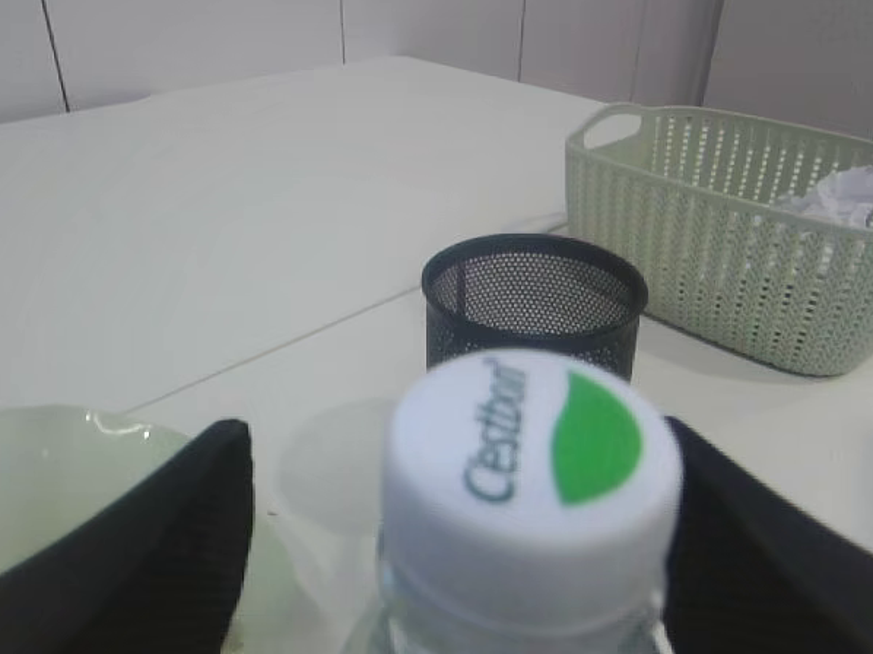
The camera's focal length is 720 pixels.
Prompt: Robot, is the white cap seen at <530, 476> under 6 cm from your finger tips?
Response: yep

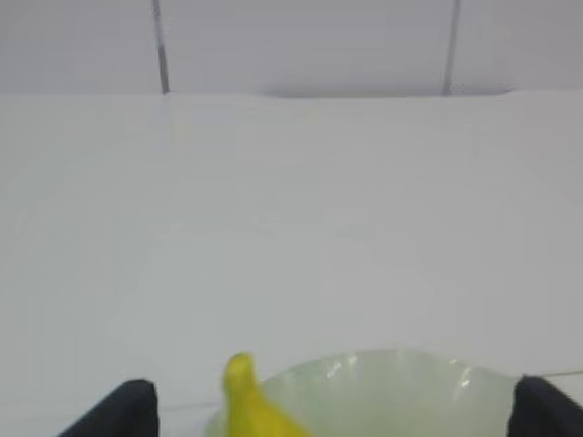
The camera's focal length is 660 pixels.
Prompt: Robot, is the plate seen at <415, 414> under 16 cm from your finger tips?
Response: nope

